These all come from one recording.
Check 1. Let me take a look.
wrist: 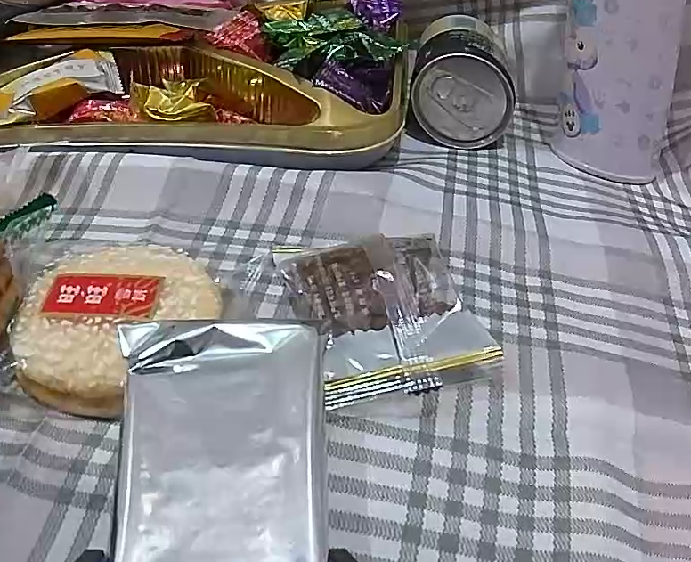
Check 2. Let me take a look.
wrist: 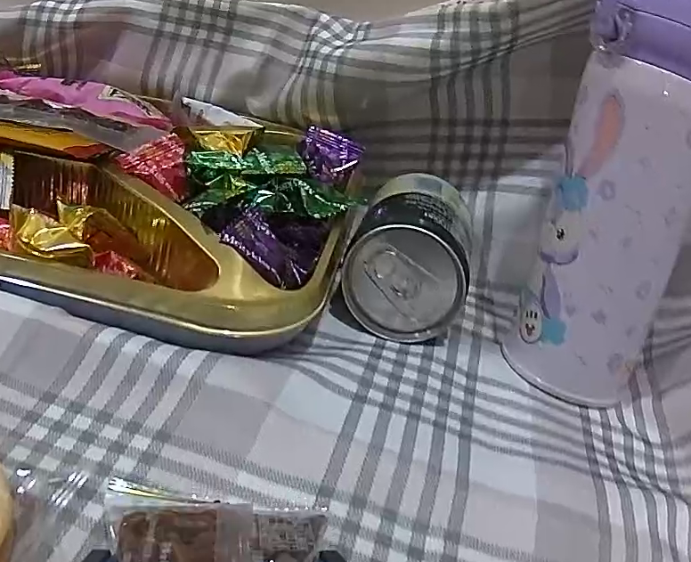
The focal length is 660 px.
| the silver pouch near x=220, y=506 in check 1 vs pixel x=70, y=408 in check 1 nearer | silver pouch near x=220, y=506 in check 1 |
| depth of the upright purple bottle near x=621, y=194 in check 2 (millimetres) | 259 |
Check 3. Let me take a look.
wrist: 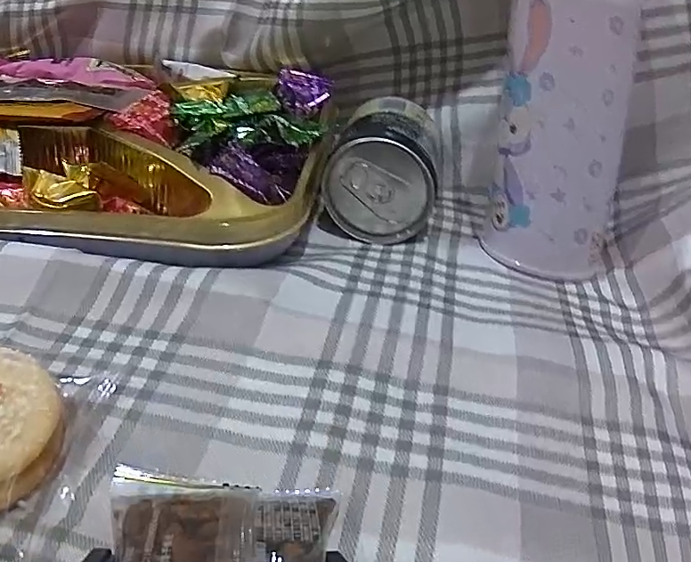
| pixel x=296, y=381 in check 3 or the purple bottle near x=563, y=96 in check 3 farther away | purple bottle near x=563, y=96 in check 3 |
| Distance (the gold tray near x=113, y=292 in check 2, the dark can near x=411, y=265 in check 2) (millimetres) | 124 |
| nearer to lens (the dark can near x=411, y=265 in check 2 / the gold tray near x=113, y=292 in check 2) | gold tray |
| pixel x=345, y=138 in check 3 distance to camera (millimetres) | 321 |
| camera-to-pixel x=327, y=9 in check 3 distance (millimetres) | 377 |
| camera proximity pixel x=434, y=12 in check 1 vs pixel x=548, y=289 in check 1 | pixel x=548, y=289 in check 1 |
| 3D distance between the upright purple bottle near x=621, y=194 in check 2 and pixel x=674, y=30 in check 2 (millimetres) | 74 |
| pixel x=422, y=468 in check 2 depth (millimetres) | 219 |
